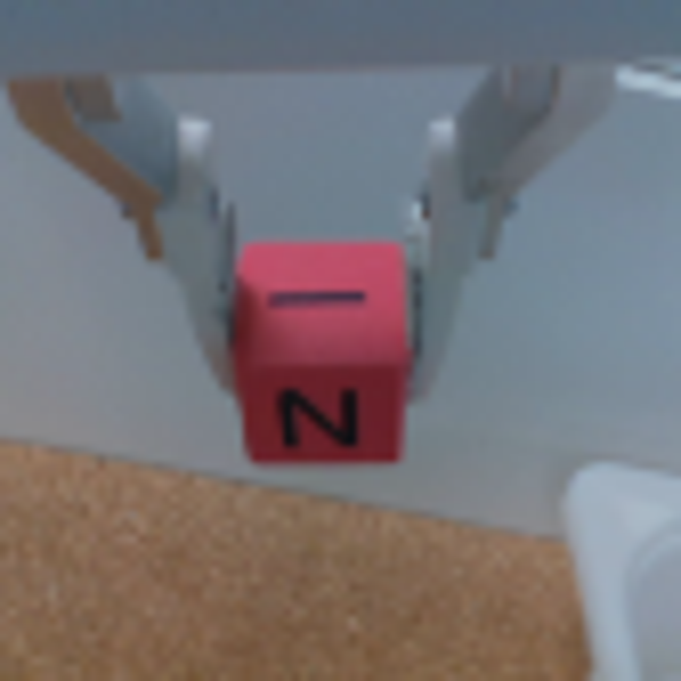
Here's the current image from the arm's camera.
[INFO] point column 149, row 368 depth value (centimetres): 40
